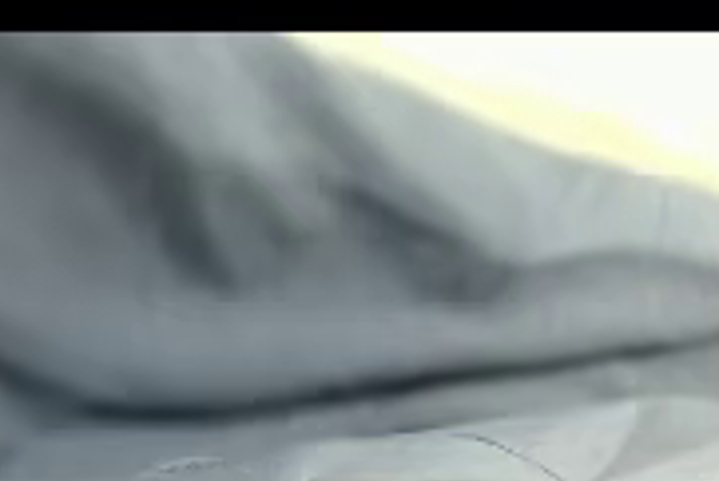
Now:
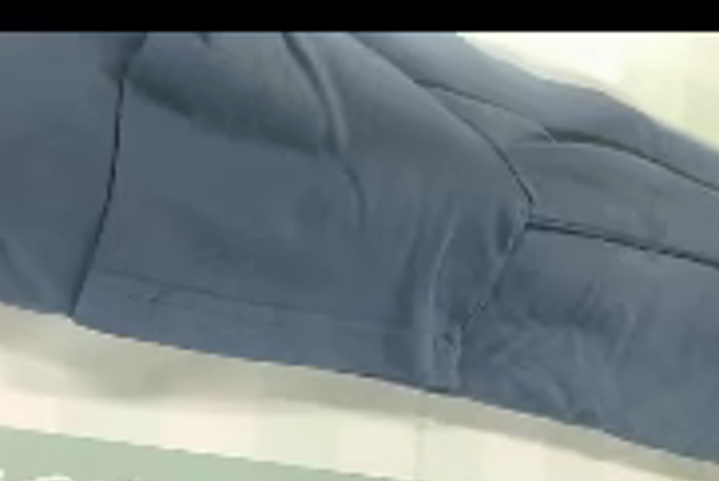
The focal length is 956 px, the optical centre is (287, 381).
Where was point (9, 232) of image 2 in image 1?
out of view
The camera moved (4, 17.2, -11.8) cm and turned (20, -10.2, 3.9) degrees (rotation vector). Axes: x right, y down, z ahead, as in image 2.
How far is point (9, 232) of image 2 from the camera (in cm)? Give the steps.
In image 1: out of view, so can't triangulate
Depth ~ 33.0 cm
